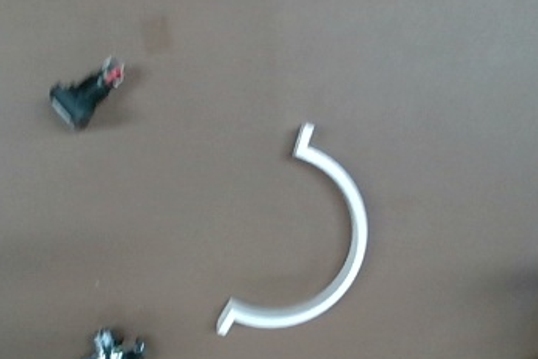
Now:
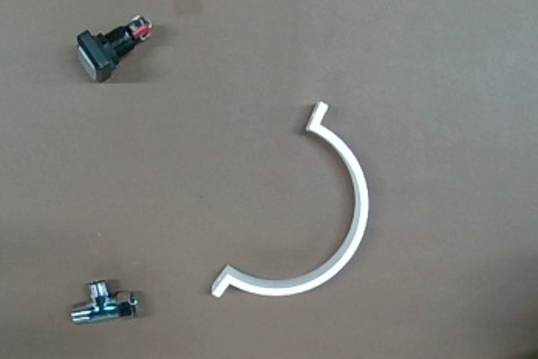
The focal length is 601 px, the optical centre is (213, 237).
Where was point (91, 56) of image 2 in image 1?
[67, 108]
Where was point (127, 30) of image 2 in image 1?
[99, 77]
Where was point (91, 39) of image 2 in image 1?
[65, 92]
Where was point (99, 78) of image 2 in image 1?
[77, 127]
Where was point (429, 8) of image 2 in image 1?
[404, 16]
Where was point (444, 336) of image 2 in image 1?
[458, 345]
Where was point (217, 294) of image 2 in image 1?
[222, 332]
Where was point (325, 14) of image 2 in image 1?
[299, 35]
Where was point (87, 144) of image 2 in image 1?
[73, 195]
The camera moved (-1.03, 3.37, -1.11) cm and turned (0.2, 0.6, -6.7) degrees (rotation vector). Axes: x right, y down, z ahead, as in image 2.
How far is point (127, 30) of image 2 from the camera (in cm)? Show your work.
In image 1: (99, 77)
Lens distortion: small
Without the rotation = (99, 77) rotated by (-0.2, -0.6, 6.7) degrees = (112, 66)
Parallax in y = 66 - 30 = 36 px
Pixels from centre = 66 - 237 = -171 px
Depth = (focal length * move down - pixels from centre * move ahead) / parallax = (601 * 3.37 - (-171) * (-1.11)) / 36 = (2025.37 - 189.81) / 36 = 1835.56 / 36 = 51.0 cm
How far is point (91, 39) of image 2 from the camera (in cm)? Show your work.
In image 1: (65, 92)
Lens distortion: small
Without the rotation = (65, 92) rotated by (-0.2, -0.6, 6.7) degrees = (76, 77)
Parallax in y = 77 - 39 = 38 px
Pixels from centre = 77 - 237 = -160 px
Depth = (focal length * move down - pixels from centre * move ahead) / parallax = (601 * 3.37 - (-160) * (-1.11)) / 38 = (2025.37 - 177.6) / 38 = 1847.77 / 38 = 48.6 cm
